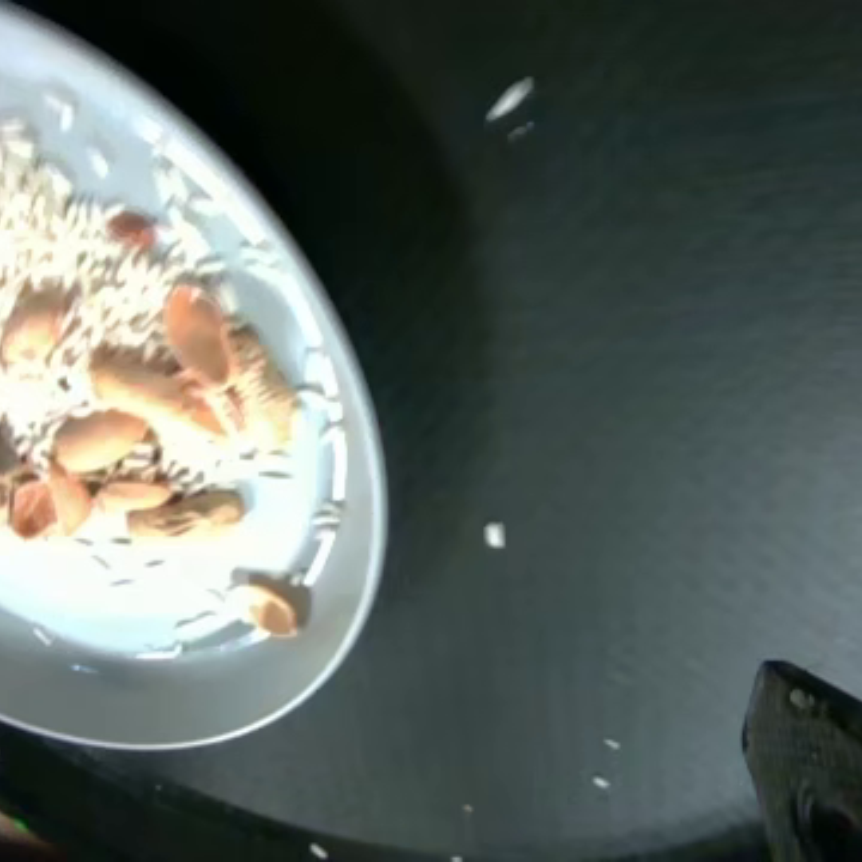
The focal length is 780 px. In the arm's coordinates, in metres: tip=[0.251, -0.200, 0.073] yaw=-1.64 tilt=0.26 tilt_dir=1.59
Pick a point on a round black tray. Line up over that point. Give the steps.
Round black tray: at (738, 290)
Going straight down, the gripper lands at: (467, 428)
Offset right in the image ≈ 0.046 m
Offset up in the image ≈ 0.034 m
Image right, in the arm's axes = (cos(yaw), sin(yaw)) = (cos(-1.64), sin(-1.64)) = (-0.069, -0.998)
Image up, in the arm's axes = (-sin(yaw), cos(yaw)) = (0.998, -0.069)
Move = offset right * image right + offset up * image up = 0.046 * (-0.069, -0.998) + 0.034 * (0.998, -0.069) = (0.031, -0.048) m
Target = tip + move = (0.251, -0.200) + (0.031, -0.048) = (0.282, -0.248) m
Length of the move = sqrt(0.031^2 + (-0.048)^2) = 0.057 m
Lined up already (within 0.02 m)? 0.057 >= 0.02, so no
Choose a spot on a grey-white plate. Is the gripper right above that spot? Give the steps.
Grey-white plate: at (94, 681)
Going straight down, the gripper lands at: (467, 428)
Offset right in the image ≈ -0.102 m
Offset up in the image ≈ -0.093 m
Image right, in the arm's axes = (cos(yaw), sin(yaw)) = (cos(-1.64), sin(-1.64)) = (-0.069, -0.998)
Image up, in the arm's axes = (-sin(yaw), cos(yaw)) = (0.998, -0.069)
Move = offset right * image right + offset up * image up = -0.102 * (-0.069, -0.998) + (-0.093) * (0.998, -0.069) = (-0.086, 0.108) m
Target = tip + move = (0.251, -0.200) + (-0.086, 0.108) = (0.165, -0.092) m
Length of the move = sqrt((-0.086)^2 + 0.108^2) = 0.138 m
Lined up (within 0.02 m)? 0.138 >= 0.02, so no
